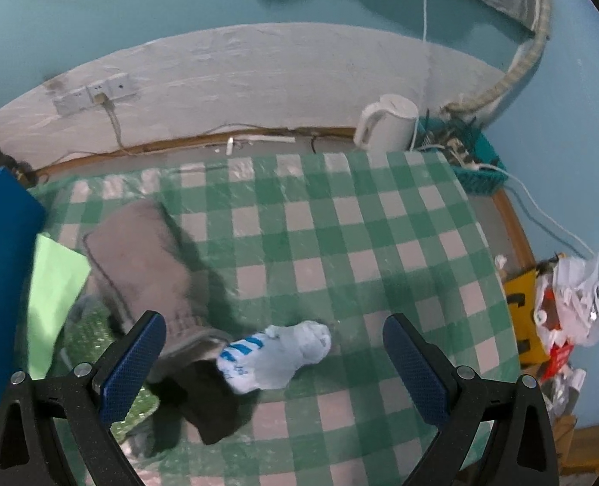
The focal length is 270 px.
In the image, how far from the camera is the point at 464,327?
0.802ft

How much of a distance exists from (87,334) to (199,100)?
0.771m

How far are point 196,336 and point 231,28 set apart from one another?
0.727m

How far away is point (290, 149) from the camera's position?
859mm

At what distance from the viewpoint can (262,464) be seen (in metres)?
0.168

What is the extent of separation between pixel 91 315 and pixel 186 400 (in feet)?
0.351

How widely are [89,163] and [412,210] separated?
112.9 centimetres

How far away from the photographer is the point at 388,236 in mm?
299

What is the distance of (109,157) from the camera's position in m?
0.801

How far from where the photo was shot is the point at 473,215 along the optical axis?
0.300 m

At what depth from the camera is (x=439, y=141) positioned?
2.634 ft

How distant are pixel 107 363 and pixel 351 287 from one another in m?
0.240

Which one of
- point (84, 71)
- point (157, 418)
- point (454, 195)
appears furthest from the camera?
point (84, 71)

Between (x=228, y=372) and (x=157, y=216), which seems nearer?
(x=228, y=372)

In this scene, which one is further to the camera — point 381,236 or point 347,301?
point 381,236

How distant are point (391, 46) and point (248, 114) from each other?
1.676ft

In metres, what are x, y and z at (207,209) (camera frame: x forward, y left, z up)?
(0.292, 0.106, 0.039)

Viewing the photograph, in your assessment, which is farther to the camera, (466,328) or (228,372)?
(466,328)

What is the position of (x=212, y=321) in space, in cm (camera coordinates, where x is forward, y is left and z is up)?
(24.3, 8.4, -7.8)

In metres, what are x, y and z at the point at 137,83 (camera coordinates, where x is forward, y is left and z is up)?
(0.589, 0.480, 0.492)

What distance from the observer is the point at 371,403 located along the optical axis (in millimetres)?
211

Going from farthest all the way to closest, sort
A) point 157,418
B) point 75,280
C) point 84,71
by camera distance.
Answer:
point 84,71
point 75,280
point 157,418

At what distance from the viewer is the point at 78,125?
25.14 inches
